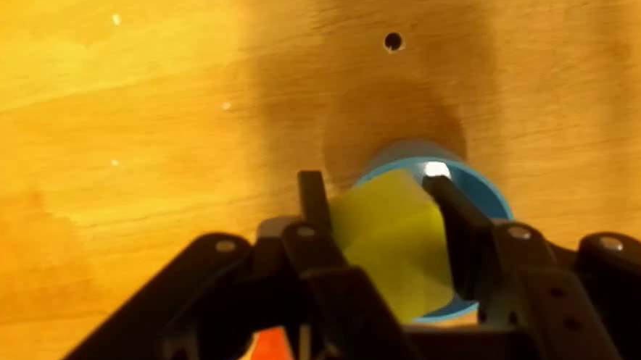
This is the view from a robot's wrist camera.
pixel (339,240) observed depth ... 14.3 centimetres.
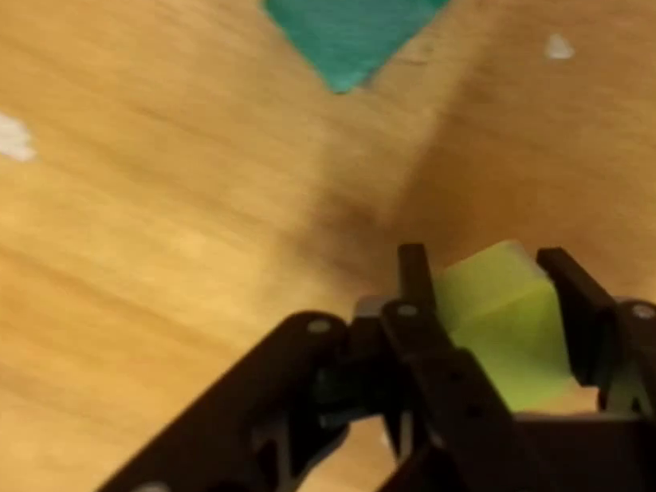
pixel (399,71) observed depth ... 17.4 centimetres.
